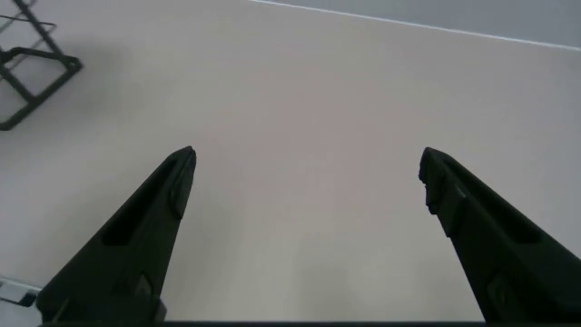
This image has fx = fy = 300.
The camera depth at the surface at (x=278, y=20) is 19.9 in.
The depth of the surface at (x=529, y=94) is 16.8 in.
From the viewpoint of this photo, the surface at (x=565, y=228) is 12.3 in away.
The surface at (x=26, y=135) appears at a camera distance of 13.4 in.
Compared with the surface at (x=360, y=253), the surface at (x=51, y=141) is farther from the lens by 2.1 in.
